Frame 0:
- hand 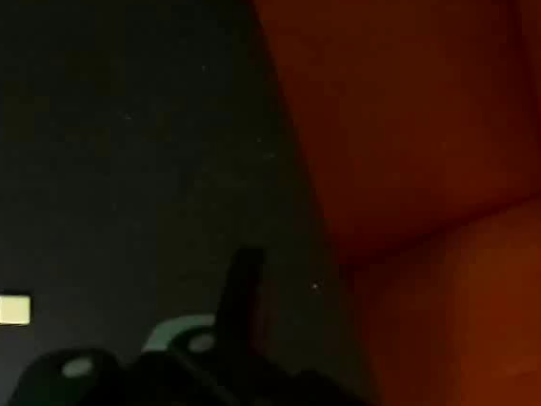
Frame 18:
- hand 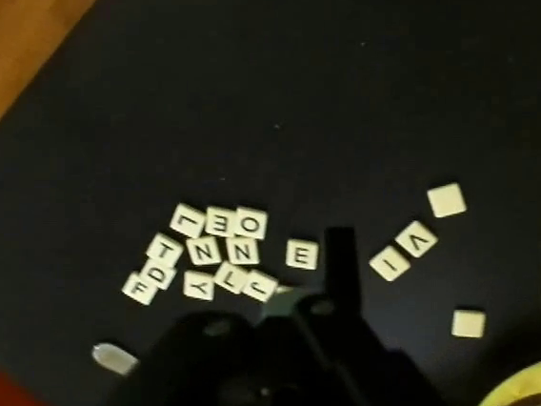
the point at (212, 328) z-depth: 0.118 m.
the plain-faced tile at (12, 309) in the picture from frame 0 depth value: 0.461 m.
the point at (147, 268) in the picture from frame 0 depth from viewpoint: 0.461 m.
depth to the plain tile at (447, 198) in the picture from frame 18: 0.419 m.
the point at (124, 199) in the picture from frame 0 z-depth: 0.442 m.
